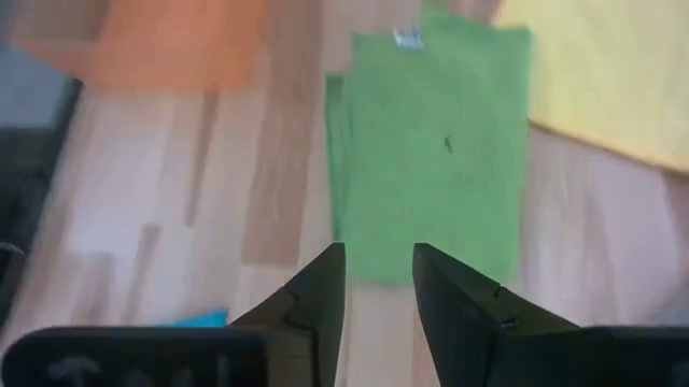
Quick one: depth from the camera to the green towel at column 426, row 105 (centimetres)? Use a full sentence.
Looking through the camera, the green towel at column 426, row 105 is about 28.7 centimetres away.
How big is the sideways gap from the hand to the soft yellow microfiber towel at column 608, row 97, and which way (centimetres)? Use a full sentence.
Relative to the jaws, the side-to-side position of the soft yellow microfiber towel at column 608, row 97 is 19.3 centimetres to the right.
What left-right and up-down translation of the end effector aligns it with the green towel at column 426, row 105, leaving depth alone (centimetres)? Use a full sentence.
Lining up the fingers on the green towel at column 426, row 105 means moving them 5.6 centimetres to the right and 2.4 centimetres up.
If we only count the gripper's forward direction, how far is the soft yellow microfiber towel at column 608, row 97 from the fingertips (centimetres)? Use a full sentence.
Only counting the approach direction, the soft yellow microfiber towel at column 608, row 97 is forward of the fingertip plane by 18.2 centimetres.
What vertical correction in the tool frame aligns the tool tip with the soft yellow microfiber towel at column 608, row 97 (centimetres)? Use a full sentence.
In the gripper's frame, the soft yellow microfiber towel at column 608, row 97 sits relative to its pointing line, up or down, at 3.3 centimetres up.
